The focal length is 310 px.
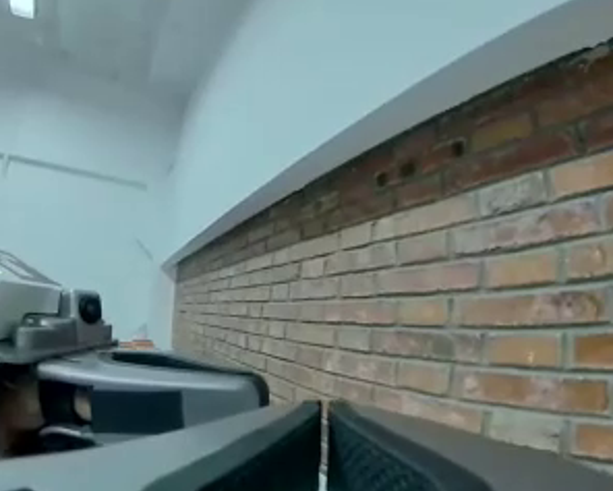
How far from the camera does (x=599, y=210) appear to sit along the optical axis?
32.1 cm

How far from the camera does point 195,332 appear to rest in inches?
71.69

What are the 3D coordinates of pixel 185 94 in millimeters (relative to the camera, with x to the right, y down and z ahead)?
(-1250, -1546, 2949)

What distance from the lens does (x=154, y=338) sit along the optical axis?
7.972ft

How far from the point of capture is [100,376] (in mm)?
118

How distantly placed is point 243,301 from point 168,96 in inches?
108.08

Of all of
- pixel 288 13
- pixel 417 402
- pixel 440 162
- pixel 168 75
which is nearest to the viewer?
pixel 417 402

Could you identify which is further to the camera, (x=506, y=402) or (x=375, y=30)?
(x=375, y=30)

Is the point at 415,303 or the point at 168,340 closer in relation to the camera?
the point at 415,303

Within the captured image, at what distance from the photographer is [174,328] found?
2371 mm

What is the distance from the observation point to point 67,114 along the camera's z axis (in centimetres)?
241.6

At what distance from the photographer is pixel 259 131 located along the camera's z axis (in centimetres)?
100.2

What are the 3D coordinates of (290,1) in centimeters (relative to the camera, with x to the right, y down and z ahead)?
(-6.9, -93.3, 102.5)

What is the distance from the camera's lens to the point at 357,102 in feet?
1.911

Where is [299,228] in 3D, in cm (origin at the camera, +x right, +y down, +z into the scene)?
(-2.3, -5.2, 97.6)

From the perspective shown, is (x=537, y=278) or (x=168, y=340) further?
(x=168, y=340)

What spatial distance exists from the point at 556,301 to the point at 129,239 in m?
2.936

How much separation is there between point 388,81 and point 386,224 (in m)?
0.292

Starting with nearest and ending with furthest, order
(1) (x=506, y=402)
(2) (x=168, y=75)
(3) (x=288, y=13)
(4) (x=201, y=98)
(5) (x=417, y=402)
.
(1) (x=506, y=402) → (5) (x=417, y=402) → (3) (x=288, y=13) → (4) (x=201, y=98) → (2) (x=168, y=75)

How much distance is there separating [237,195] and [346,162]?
44.1cm

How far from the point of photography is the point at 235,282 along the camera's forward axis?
137.1 cm

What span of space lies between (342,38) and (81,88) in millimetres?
3086

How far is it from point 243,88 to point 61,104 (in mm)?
2374
